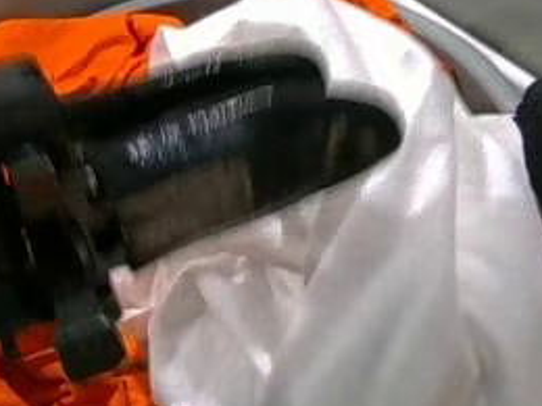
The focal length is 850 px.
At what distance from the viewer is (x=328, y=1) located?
35.7cm

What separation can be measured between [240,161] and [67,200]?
37mm

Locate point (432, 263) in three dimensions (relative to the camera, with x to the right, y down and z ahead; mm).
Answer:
(48, 18, 264)

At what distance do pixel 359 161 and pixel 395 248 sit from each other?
8.1 centimetres

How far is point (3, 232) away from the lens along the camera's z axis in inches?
6.63

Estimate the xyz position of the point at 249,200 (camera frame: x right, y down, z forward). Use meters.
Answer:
(-0.005, -0.001, 0.183)

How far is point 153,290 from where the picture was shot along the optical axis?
1.148 feet

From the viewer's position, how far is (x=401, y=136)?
0.19m

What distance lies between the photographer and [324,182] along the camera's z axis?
189 mm

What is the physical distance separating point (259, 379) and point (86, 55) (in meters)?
0.23

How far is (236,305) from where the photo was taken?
33.6 centimetres

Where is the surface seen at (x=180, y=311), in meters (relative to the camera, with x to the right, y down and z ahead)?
(-0.036, 0.042, 0.336)

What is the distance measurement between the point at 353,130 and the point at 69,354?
76 millimetres

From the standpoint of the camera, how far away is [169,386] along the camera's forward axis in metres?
0.34

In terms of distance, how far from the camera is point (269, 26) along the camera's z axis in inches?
13.68

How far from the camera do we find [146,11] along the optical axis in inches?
19.91
